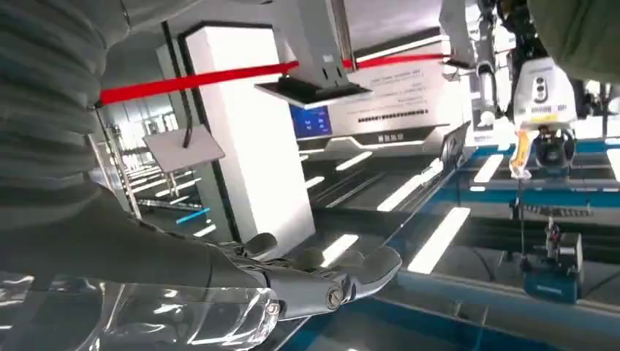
Q1. For this image, determine the depth of the point at (467, 34).
A1. Depth: 2.82 metres.

Q2. I want the one farther from the camera, the point at (528, 72) or the point at (232, 201).
A2. The point at (232, 201) is further away.

Q3. Is it the point at (286, 242) or the point at (426, 328) that's farther from the camera?
A3. That's the point at (286, 242).

Q4. From the camera's point of view, is the point at (182, 26) more than 7 metres away?
A4. No.

Q5. Quick one: depth of the point at (430, 31)?
A5. It's about 5.50 metres away.

Q6. What distance separates the point at (430, 31) from the point at (528, 72)?
A6. About 4.51 metres apart.

Q7. What's the distance between the point at (286, 242) and the point at (426, 328)?
A7. ~1.87 metres

